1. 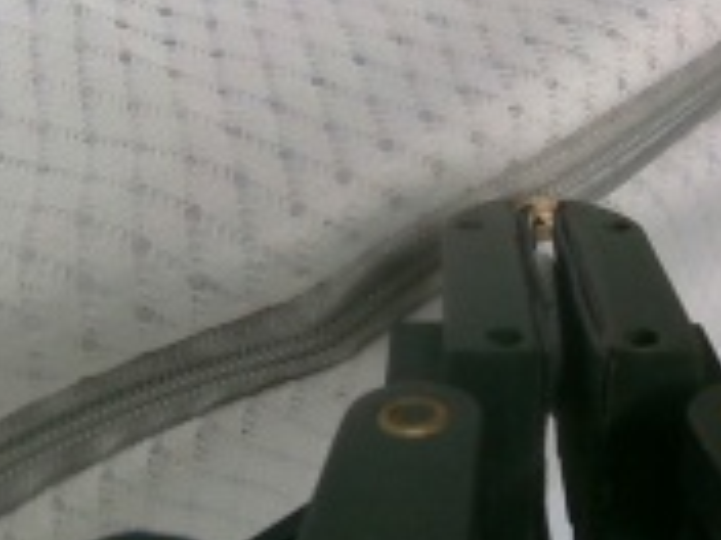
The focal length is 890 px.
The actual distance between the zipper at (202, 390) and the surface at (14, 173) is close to 4.0 cm.
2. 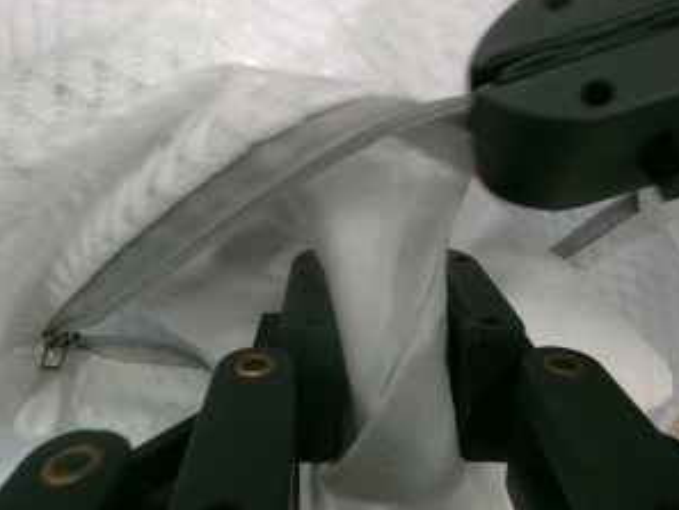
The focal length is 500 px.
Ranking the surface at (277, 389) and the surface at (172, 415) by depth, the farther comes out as the surface at (172, 415).
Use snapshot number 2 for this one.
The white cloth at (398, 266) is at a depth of 7.7 cm.
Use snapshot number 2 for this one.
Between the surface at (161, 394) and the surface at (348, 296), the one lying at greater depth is the surface at (161, 394).
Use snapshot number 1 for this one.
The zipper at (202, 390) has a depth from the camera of 11.1 cm.
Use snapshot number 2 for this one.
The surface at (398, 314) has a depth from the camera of 7.7 cm.
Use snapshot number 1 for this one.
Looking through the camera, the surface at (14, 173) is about 12.3 cm away.
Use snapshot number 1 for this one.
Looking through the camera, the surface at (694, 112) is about 15.3 cm away.
